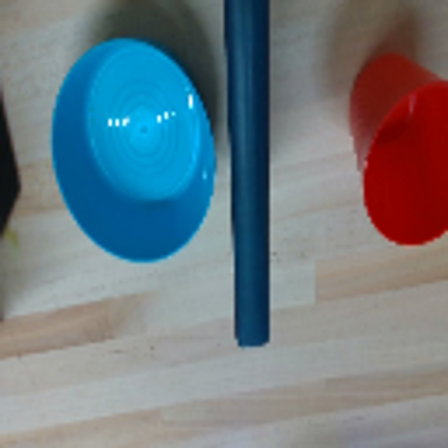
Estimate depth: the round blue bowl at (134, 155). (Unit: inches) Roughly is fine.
14in or so.
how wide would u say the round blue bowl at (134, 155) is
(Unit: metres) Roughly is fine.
My estimate is 0.12m.
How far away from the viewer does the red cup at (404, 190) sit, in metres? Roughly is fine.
The camera is 0.30m from the red cup at (404, 190).
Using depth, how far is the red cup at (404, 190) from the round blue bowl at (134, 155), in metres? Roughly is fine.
The distance is about 0.20m.
